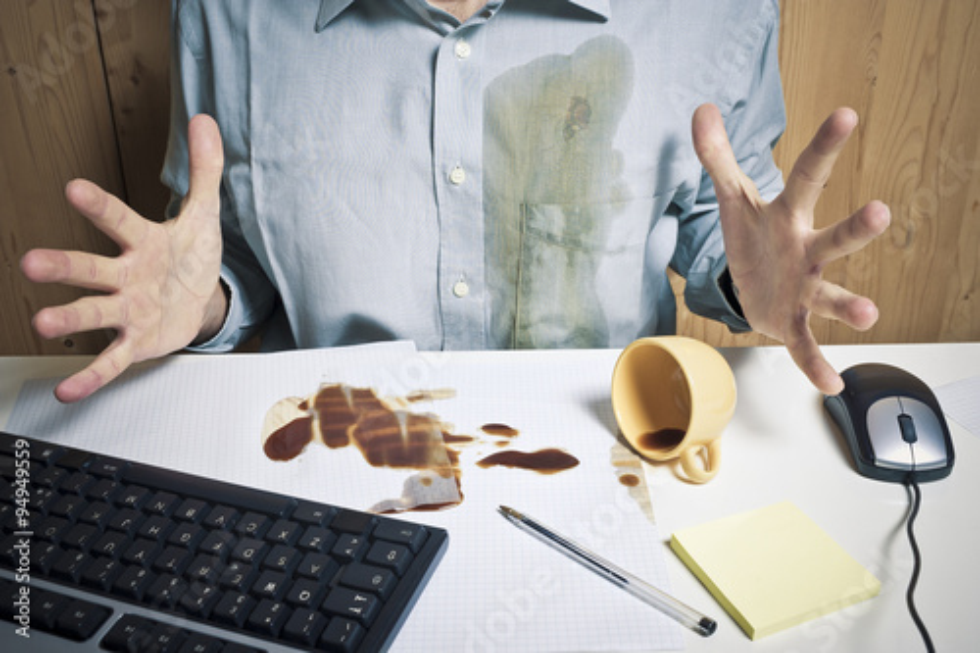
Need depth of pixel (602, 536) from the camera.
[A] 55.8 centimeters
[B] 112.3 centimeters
[A]

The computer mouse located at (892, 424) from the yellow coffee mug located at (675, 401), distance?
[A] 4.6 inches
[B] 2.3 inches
[A]

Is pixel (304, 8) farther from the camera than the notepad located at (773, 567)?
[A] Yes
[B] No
[A]

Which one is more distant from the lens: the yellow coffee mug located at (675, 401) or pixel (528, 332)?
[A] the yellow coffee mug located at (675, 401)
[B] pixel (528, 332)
[B]

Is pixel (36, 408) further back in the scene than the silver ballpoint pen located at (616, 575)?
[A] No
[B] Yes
[B]

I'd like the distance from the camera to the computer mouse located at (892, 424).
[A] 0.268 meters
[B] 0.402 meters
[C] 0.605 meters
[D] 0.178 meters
[C]

